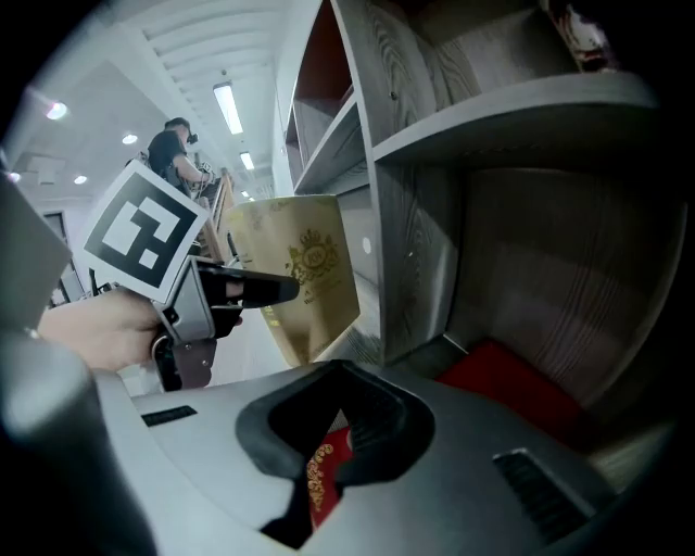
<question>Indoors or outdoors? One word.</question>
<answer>Indoors</answer>
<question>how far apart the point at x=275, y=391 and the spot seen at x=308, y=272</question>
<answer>Approximately 15.6 cm</answer>
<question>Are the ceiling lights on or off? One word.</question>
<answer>On</answer>
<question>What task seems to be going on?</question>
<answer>A gripper seems to be moving a gold container with a crest to or from a shelf.</answer>
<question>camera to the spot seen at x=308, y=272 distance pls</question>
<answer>Approximately 20.7 cm</answer>
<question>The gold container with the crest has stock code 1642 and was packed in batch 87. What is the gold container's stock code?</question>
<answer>The gold container's stock code is 1642.</answer>
